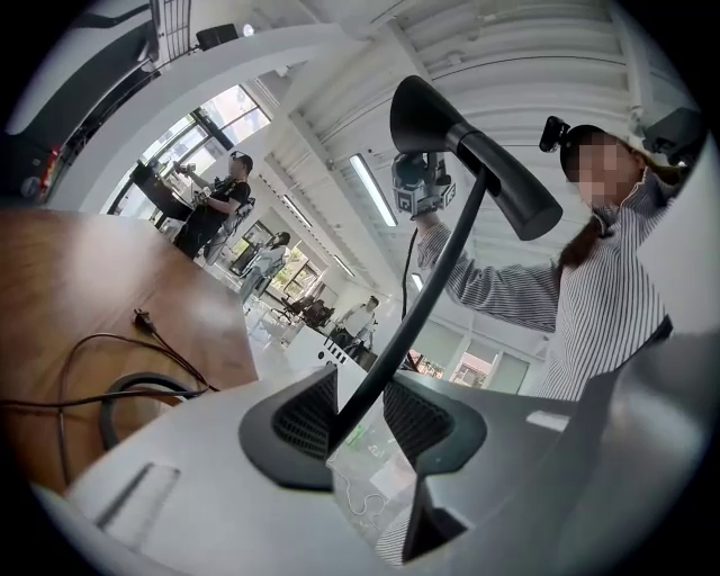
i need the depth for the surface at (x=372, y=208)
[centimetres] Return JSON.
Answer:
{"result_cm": 303.3}
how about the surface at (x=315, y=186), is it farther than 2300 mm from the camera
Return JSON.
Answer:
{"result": true}
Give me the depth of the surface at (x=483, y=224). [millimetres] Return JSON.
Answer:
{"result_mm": 1838}
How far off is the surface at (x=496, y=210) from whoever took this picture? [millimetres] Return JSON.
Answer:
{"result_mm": 1564}
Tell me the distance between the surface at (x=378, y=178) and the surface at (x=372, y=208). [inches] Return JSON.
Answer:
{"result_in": 28.8}
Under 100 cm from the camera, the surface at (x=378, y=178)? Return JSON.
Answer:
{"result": false}
